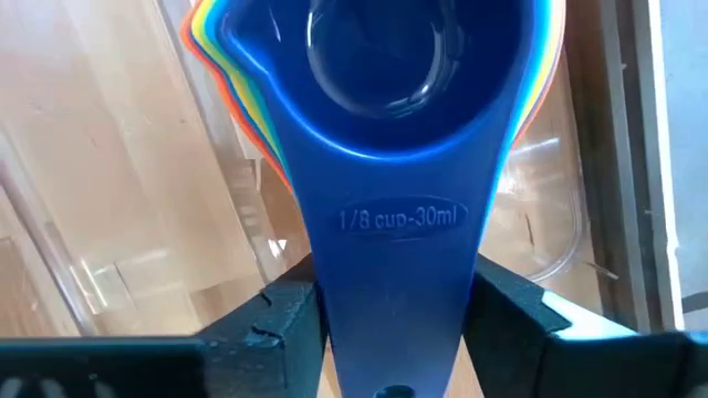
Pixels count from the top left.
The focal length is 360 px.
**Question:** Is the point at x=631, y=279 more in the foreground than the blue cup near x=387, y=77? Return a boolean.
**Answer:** False

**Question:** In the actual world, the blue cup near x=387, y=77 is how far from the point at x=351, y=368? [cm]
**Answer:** 7.3

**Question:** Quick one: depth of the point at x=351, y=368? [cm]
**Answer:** 9.5

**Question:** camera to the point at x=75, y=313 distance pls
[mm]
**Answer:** 148

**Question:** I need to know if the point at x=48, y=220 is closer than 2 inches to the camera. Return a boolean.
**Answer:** False

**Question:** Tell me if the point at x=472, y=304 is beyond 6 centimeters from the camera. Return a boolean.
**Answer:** True

